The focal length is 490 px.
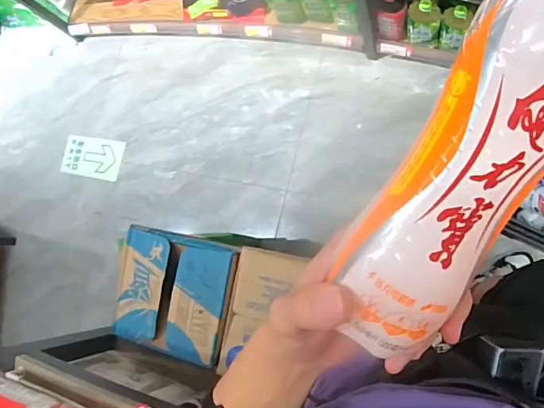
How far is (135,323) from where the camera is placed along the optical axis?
2.922 feet

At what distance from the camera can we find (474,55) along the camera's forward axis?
0.558ft

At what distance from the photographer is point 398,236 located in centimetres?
20.1

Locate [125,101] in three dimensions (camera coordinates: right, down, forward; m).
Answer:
(-0.491, -0.348, 1.551)

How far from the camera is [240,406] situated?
322 millimetres

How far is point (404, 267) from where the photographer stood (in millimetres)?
201

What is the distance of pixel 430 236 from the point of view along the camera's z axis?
0.195 meters

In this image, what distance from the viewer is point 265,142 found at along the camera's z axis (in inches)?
58.97

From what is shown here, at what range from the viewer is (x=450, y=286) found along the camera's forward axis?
20.6 centimetres

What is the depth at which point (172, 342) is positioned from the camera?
0.870 meters
